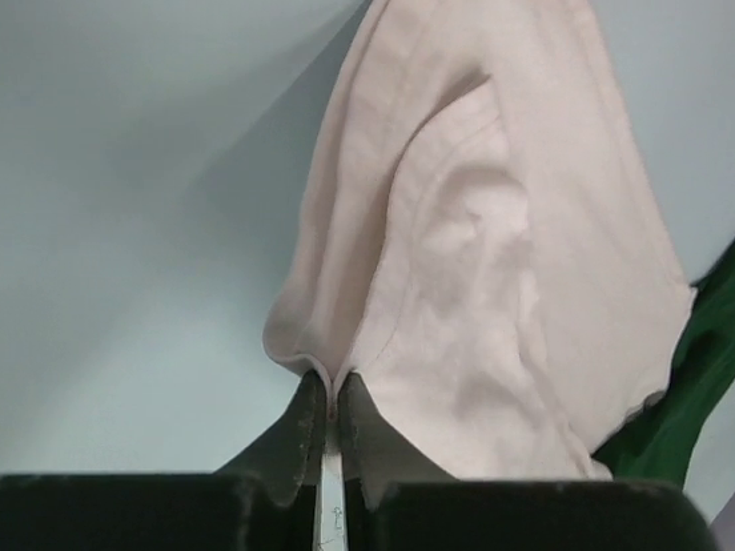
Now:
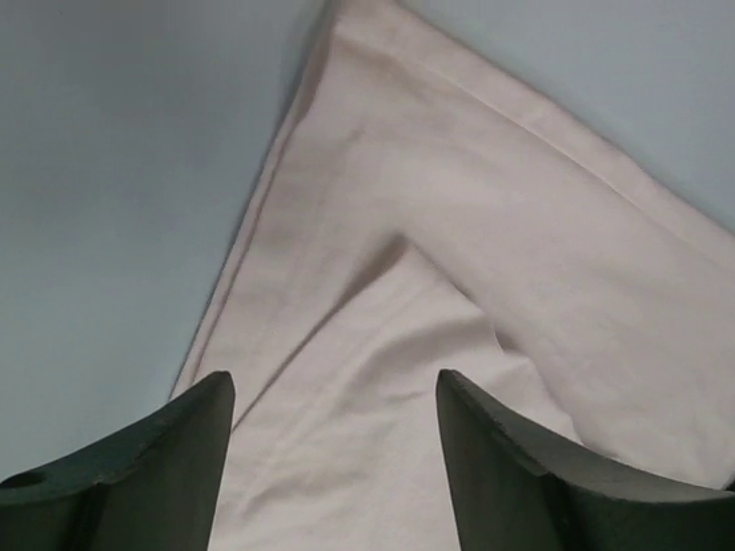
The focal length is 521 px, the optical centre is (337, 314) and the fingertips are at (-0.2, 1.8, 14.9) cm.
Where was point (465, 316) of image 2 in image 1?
[502, 157]
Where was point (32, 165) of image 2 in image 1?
out of view
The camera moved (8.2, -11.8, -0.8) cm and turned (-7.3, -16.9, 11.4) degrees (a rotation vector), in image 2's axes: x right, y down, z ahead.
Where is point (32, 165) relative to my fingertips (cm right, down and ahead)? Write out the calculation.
Same point in image 1: out of view, so can't triangulate
Estimated depth ≈ 16.4 cm
Right of the camera = (x − centre x) × depth ÷ focal length = (32 − 337) × 16.4 ÷ 521 = -9.6 cm
Down from the camera = (y − centre y) × depth ÷ focal length = (165 − 314) × 16.4 ÷ 521 = -4.7 cm
Offset = (right, down, depth) − fingertips = (-9.6, -4.7, 16.4) − (-0.2, 1.8, 14.9) = (-9.4, -6.5, 1.5) cm
Between the fingers? no
